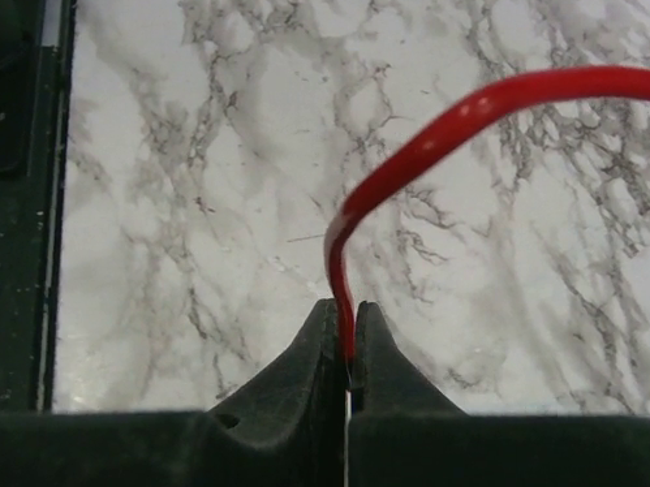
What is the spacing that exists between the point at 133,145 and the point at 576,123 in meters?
0.32

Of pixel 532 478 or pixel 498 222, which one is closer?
pixel 532 478

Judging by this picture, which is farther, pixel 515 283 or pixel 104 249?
pixel 515 283

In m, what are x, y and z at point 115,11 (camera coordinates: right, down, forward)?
(-0.150, -0.168, 0.418)

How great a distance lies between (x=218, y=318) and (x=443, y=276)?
0.438 ft

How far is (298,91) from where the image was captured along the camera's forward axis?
401 millimetres

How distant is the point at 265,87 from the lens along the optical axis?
0.40 meters

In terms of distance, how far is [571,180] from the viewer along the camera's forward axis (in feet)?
1.29

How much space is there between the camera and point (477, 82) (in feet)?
1.42

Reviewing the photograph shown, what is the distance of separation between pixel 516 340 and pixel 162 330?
197 mm

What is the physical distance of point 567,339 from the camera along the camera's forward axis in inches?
12.86

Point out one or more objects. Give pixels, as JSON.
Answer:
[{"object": "red cable", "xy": [599, 87]}]

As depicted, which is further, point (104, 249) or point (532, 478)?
point (104, 249)

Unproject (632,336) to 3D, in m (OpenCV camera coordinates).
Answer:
(0.190, 0.058, 0.333)

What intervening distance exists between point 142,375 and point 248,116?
0.599ft

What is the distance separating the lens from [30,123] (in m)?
0.35

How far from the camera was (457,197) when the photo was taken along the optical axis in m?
0.37

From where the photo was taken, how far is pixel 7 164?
0.33 meters
